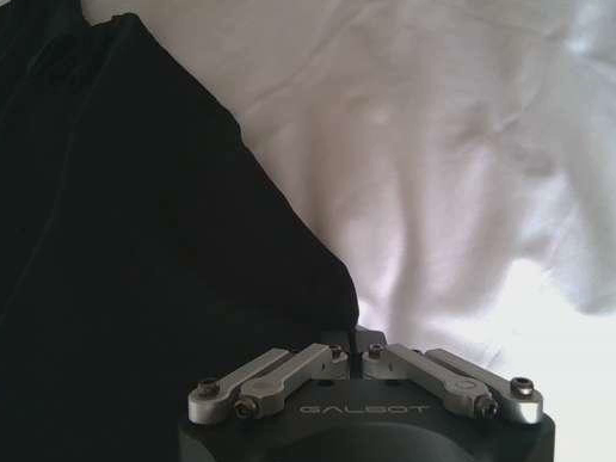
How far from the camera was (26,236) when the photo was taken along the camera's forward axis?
0.333 metres

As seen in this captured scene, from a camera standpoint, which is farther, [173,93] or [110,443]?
[173,93]

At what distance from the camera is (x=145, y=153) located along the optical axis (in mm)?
334

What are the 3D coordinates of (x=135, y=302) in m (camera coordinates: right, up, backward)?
(-0.102, -0.043, -0.281)

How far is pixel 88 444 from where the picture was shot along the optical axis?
252 millimetres

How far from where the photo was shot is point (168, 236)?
0.992 ft

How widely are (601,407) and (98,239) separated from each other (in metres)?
0.296

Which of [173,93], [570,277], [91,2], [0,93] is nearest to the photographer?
[570,277]

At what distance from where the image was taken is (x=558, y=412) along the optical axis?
8.44 inches

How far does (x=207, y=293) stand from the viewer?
10.99 inches

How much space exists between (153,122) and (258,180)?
3.90 inches

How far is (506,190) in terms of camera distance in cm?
26.2

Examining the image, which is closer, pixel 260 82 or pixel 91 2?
pixel 260 82

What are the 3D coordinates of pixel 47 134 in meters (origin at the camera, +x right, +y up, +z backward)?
(-0.208, 0.077, -0.378)

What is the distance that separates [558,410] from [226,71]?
319mm

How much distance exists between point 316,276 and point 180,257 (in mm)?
89

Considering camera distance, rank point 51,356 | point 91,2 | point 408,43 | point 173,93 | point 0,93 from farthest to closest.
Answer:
point 91,2
point 0,93
point 173,93
point 408,43
point 51,356

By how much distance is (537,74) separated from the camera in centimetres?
28.1

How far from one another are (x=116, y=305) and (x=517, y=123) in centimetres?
26.3

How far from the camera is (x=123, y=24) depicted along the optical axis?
38.4cm

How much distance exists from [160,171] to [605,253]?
0.277 meters

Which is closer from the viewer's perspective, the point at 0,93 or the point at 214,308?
the point at 214,308

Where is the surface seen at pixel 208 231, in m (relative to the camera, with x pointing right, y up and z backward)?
(-0.063, 0.000, -0.300)
